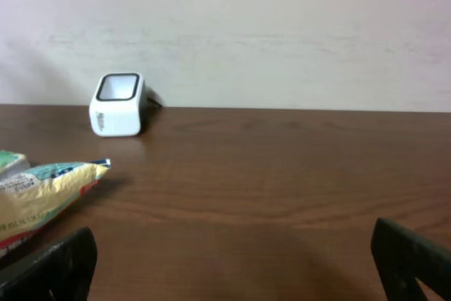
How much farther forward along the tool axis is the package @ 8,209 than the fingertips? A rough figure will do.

13 cm

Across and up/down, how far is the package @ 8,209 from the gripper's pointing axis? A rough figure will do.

Left 20 cm; down 8 cm

